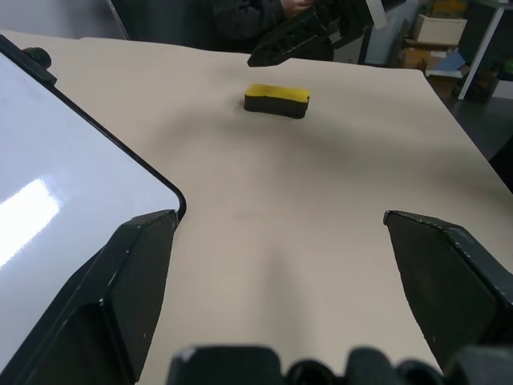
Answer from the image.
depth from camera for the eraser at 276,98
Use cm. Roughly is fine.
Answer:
Around 36 centimeters.
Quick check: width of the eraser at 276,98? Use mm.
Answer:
It's about 34 millimeters across.
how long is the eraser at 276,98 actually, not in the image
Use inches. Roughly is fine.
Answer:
close to 3 inches
